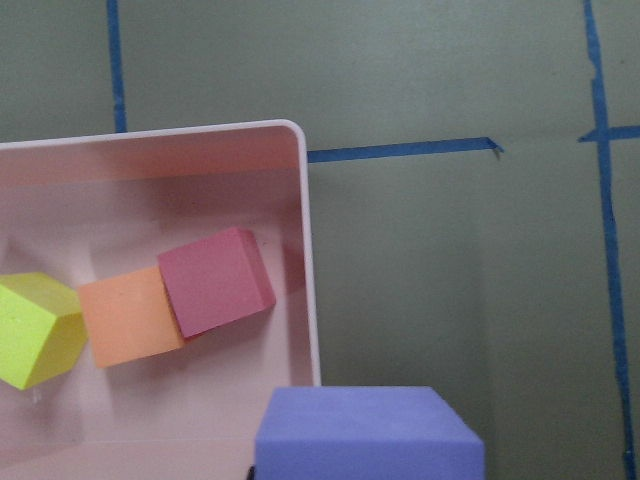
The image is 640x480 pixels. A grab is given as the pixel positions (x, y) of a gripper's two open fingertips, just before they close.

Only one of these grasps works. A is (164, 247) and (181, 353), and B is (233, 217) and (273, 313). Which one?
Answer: A

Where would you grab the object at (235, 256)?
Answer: [[163, 243], [201, 352]]

